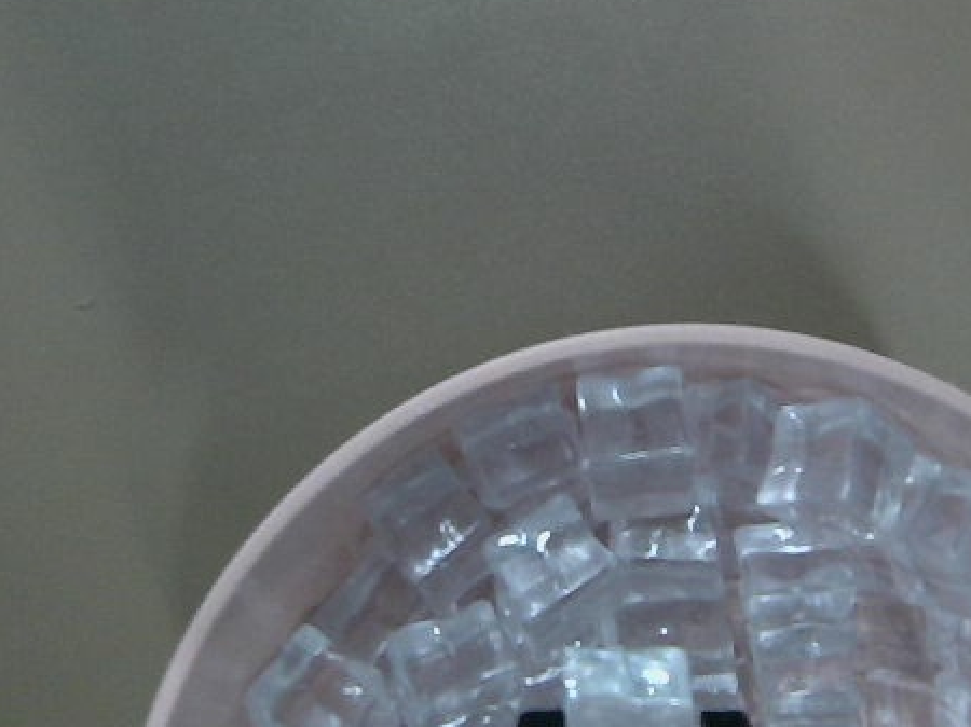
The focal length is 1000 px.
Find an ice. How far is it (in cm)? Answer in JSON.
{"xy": [318, 695], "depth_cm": 20.8}
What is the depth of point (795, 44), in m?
0.278
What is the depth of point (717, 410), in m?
0.201
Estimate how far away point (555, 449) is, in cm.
20.3
